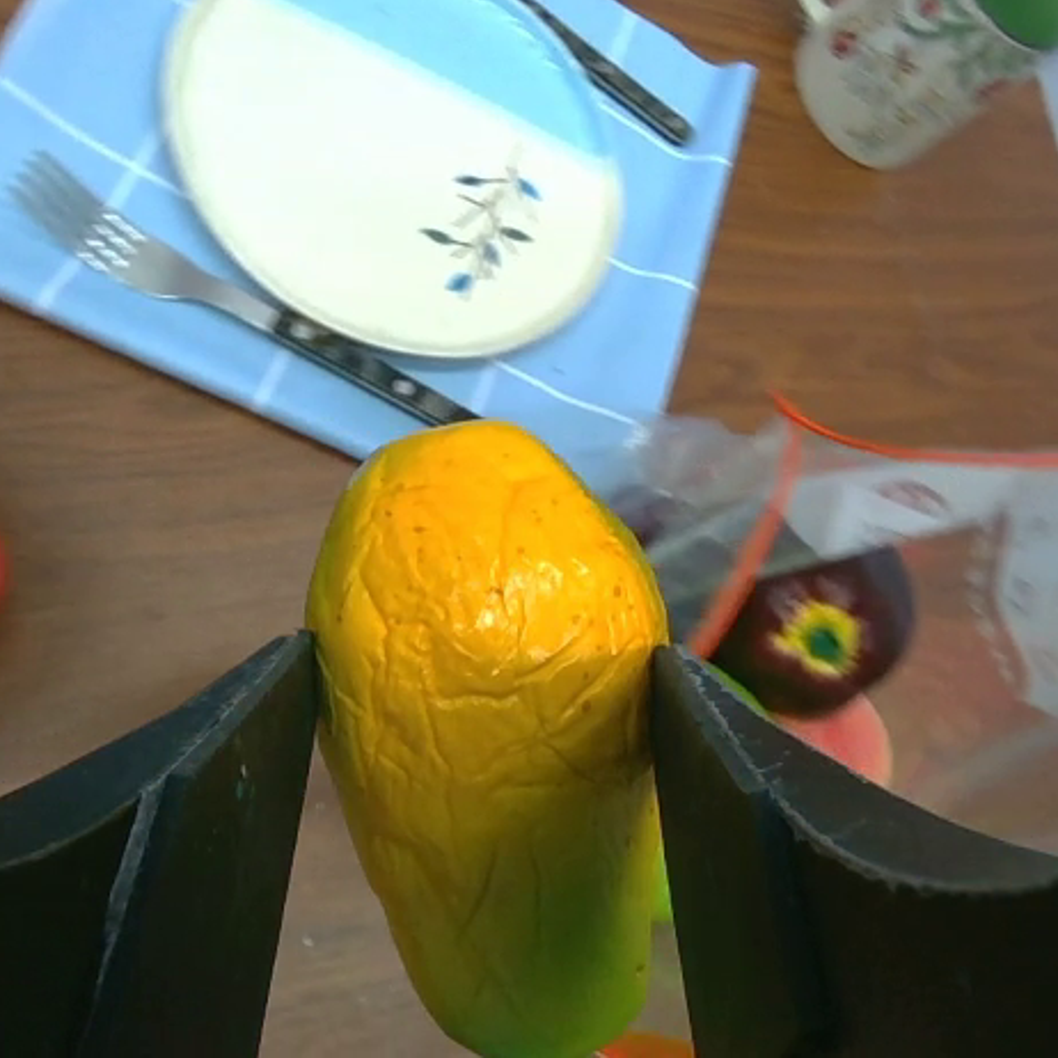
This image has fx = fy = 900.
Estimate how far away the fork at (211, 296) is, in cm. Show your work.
Real span ≈ 15.5 cm
Edges: (17, 178), (377, 398)
Span in pixels = sqrt((377 - 17)^2 + (398 - 178)^2) = 422 px
Depth = focal length * real span / span in pixels = 900 * 15.5 / 422 = 33.1 cm
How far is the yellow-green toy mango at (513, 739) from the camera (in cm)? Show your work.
Real span ≈ 5.0 cm
Edges: (322, 741), (647, 738)
Span in pixels = sqrt((647 - 322)^2 + (741 - 738)^2) = 325 px
Depth = focal length * real span / span in pixels = 900 * 5.0 / 325 = 13.8 cm
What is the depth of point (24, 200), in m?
0.328
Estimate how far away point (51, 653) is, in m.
0.307
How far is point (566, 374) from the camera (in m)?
0.415
